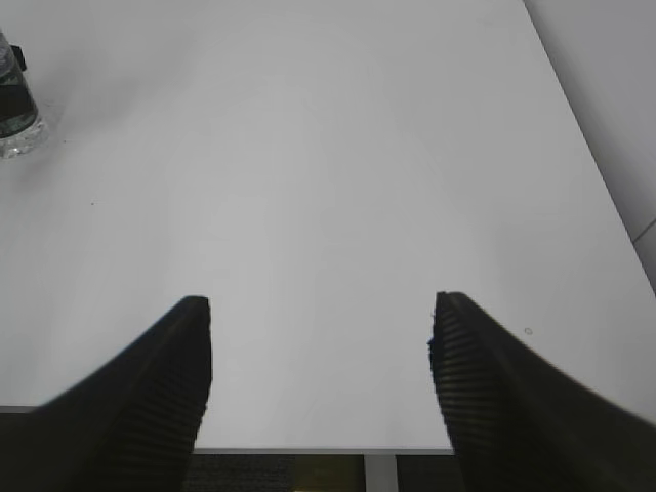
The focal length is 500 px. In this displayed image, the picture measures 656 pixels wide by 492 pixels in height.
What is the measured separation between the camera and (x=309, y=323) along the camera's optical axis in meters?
0.373

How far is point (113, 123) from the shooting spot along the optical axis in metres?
0.479

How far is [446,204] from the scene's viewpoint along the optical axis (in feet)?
1.488

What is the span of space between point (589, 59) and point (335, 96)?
287 millimetres

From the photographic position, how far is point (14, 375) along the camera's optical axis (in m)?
0.334

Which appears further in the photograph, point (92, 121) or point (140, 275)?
point (92, 121)

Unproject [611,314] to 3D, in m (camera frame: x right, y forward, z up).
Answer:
(0.223, 0.402, -0.069)

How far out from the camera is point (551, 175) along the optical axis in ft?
1.594

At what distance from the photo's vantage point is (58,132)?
1.545 feet

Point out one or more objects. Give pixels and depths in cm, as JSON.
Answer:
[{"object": "bottle", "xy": [15, 108], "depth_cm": 41.8}]

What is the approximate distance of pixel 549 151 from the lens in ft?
1.660

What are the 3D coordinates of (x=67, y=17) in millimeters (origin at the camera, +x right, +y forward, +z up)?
(-296, 570, 235)

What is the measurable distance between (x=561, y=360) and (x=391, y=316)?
128mm

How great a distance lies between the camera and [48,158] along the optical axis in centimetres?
45.1

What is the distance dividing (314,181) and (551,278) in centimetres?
21.7

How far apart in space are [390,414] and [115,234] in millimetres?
253

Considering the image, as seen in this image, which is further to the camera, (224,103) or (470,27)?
(470,27)

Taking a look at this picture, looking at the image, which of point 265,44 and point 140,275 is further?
point 265,44
